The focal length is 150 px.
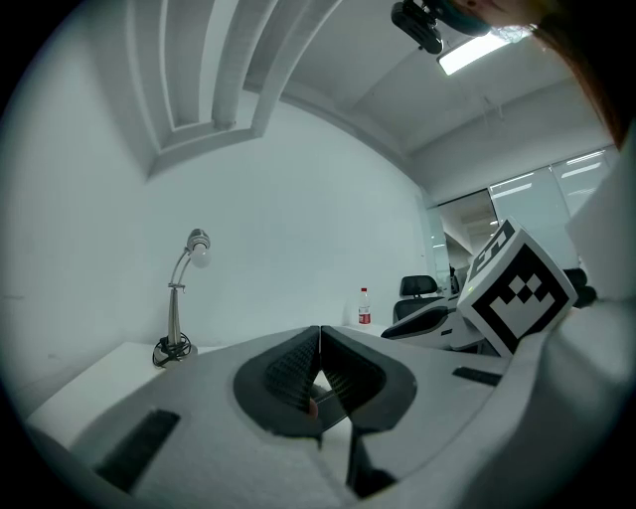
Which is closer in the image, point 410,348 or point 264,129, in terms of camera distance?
point 410,348

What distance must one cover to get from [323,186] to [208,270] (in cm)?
80.6

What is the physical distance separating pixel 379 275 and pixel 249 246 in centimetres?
88.8

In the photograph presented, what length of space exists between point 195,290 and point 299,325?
0.493 metres

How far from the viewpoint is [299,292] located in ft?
2.379

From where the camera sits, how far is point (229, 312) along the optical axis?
0.548m

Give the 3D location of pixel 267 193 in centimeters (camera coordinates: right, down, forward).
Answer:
(-25.9, -31.5, 72.4)

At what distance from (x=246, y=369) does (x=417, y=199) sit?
7.819 ft

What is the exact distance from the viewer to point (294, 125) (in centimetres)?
90.5

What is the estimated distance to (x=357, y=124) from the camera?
1.637 metres

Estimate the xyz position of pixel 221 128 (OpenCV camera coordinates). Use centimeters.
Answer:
(-56.4, -73.1, 62.9)

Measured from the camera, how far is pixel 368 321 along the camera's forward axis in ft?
2.450

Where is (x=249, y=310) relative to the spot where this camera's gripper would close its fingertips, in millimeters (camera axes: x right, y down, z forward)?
(-301, 192, 483)

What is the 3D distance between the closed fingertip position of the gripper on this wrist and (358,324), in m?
0.855

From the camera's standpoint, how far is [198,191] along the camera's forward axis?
55.2 cm

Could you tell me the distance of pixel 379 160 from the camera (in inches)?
55.73

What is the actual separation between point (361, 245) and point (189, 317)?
3.362ft

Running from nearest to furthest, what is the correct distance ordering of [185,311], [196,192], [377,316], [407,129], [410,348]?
[410,348], [185,311], [196,192], [377,316], [407,129]

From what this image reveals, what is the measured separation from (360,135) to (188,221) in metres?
2.102

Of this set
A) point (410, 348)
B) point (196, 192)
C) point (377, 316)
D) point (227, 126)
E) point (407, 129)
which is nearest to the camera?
point (410, 348)

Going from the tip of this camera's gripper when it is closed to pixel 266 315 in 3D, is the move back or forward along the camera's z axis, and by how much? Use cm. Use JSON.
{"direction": "forward", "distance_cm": 51.7}

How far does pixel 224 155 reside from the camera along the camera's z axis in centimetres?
63.0

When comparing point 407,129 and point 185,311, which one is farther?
point 407,129

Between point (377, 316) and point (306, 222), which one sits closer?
point (306, 222)

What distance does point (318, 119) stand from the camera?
1.056m

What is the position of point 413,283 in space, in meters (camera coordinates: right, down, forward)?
(0.876, 0.273, 1.221)

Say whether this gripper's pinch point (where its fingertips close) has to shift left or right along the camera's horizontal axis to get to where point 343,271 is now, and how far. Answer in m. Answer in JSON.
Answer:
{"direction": "right", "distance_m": 0.145}
